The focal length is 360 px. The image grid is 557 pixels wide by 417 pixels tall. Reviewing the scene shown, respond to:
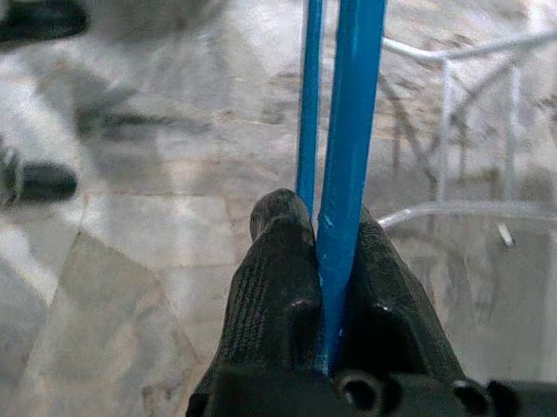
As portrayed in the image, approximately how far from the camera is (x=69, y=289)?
65.9 centimetres

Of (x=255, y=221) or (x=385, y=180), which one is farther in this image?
(x=385, y=180)

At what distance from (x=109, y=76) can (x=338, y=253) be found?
719 mm

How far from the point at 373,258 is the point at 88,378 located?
0.797 metres

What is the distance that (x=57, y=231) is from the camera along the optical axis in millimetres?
642

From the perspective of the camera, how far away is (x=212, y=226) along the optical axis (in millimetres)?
743

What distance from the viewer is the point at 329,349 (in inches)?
2.53

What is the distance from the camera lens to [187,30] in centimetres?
70.3

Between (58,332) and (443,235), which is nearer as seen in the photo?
(58,332)

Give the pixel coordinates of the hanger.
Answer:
(349,102)

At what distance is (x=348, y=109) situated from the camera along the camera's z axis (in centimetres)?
6.0

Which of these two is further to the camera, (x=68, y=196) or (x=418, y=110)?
(x=418, y=110)

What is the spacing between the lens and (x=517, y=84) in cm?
99.4

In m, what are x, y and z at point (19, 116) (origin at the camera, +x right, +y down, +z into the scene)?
(-0.444, -0.158, 0.610)

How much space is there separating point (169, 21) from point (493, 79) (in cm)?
83.8

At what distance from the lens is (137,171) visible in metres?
0.682

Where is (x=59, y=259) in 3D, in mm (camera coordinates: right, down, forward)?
(-396, 92, 648)

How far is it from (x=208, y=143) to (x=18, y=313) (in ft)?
1.507
